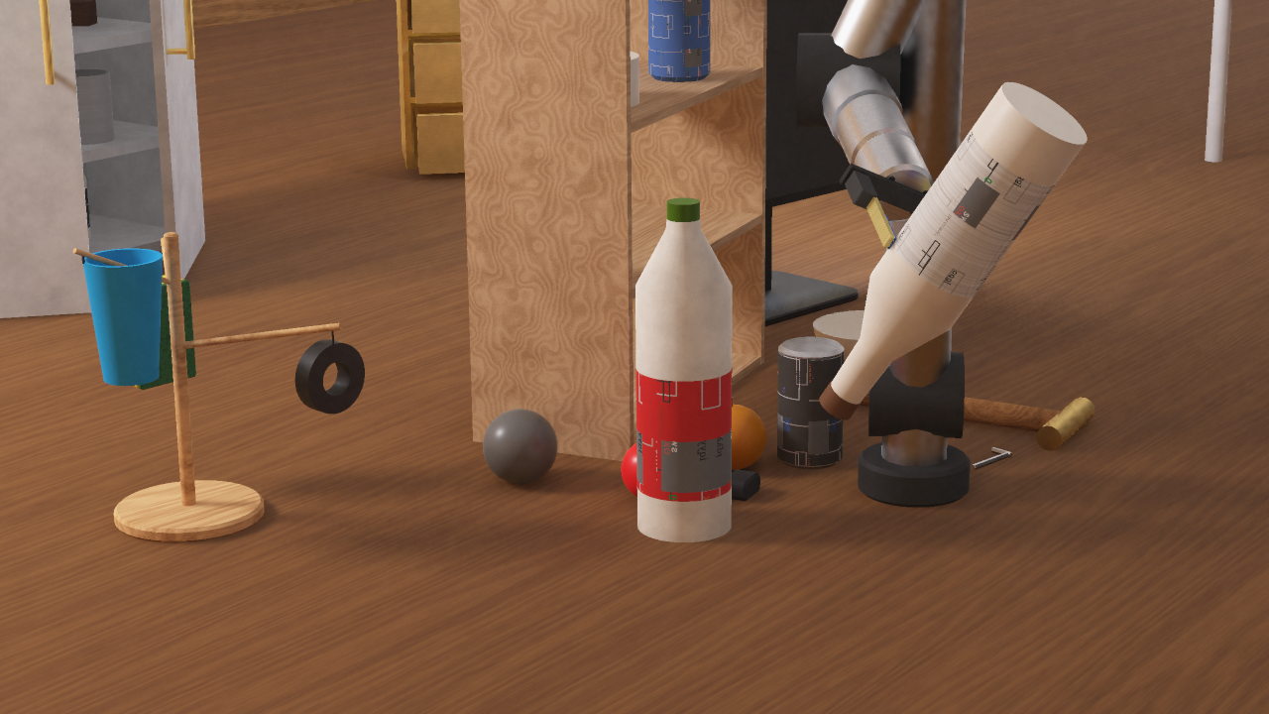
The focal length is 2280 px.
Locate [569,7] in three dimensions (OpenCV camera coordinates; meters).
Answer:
(-0.063, -0.339, 2.215)

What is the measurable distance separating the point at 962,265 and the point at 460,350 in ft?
3.55

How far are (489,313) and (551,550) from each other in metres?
0.35

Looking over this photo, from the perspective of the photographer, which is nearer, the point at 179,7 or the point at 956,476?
the point at 956,476

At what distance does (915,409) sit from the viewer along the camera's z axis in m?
2.17

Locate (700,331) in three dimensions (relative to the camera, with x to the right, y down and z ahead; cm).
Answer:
(5.9, -2.3, 204.7)

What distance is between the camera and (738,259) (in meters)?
2.63

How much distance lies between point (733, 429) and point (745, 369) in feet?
1.15

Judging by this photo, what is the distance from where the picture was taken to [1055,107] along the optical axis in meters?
1.74

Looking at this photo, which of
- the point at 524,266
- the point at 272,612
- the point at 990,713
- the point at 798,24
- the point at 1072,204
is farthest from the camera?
the point at 1072,204

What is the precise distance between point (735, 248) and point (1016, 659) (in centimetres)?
88.8

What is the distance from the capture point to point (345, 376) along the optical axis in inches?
83.18

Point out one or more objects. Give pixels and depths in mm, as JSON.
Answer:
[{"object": "cup", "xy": [127, 313], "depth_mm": 2039}, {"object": "bottle", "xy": [683, 385], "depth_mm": 2059}]

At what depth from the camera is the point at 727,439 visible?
2098 millimetres

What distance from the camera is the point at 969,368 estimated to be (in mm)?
2628

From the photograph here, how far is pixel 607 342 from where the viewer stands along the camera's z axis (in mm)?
2295

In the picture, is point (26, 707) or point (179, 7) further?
point (179, 7)

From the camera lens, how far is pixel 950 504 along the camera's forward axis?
7.195 ft
